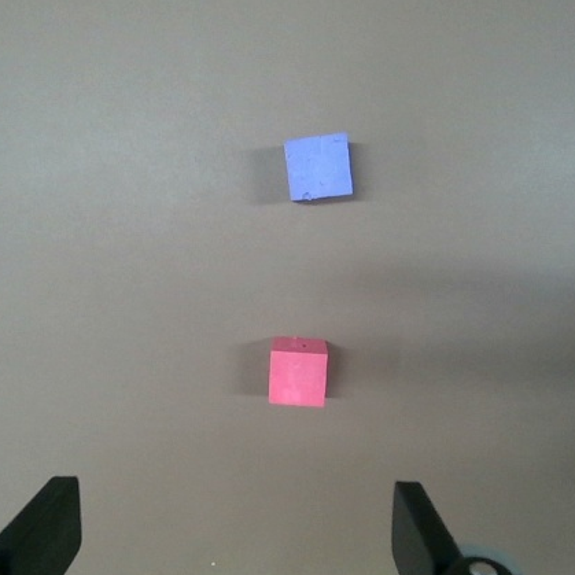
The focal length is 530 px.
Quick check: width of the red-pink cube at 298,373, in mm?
About 61 mm across.
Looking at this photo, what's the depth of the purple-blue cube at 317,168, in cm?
Approximately 52.3 cm.
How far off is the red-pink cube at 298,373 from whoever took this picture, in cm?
56.4 cm, roughly.
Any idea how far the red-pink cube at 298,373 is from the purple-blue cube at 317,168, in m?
I'd say 0.212 m.
